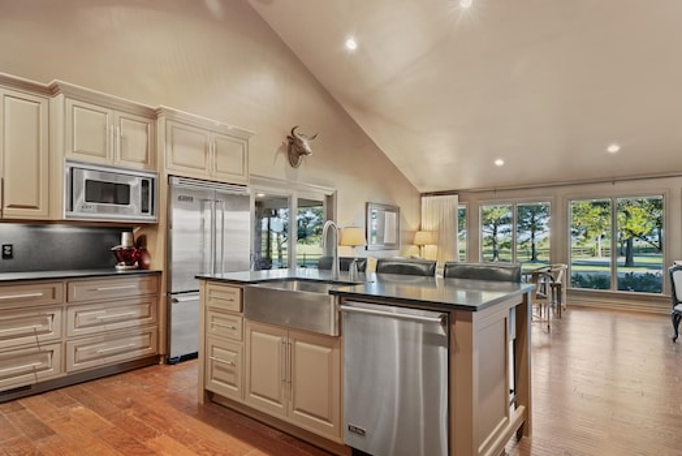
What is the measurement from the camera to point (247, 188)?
4.47 meters

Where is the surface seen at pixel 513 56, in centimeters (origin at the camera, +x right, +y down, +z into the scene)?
(199, -196, 455)

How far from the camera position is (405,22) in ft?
14.8

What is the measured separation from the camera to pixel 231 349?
259 cm

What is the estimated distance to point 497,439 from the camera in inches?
72.4

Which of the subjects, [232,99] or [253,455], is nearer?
[253,455]

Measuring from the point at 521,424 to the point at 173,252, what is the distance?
3138 mm

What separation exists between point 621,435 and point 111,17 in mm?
5193

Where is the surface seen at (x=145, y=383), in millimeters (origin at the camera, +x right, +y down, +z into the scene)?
(-1579, 1263, 3176)

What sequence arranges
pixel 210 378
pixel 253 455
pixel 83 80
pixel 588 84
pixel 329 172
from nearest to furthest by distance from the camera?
pixel 253 455 → pixel 210 378 → pixel 83 80 → pixel 588 84 → pixel 329 172

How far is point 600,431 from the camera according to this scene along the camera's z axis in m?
2.22

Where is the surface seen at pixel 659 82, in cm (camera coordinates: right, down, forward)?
(358, -162, 437)

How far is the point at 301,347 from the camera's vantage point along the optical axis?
218 centimetres

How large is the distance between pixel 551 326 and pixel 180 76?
5.40 meters

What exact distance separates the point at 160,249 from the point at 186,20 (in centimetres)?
252

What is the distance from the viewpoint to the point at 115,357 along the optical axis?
339 centimetres

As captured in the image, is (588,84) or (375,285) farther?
(588,84)

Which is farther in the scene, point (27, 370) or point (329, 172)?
point (329, 172)

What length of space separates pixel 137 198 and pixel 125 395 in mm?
1660

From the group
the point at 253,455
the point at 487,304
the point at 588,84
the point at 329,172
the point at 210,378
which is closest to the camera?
the point at 487,304

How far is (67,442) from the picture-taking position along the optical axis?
7.32 ft

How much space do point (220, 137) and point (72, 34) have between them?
1.45 meters

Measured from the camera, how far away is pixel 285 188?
5461 mm
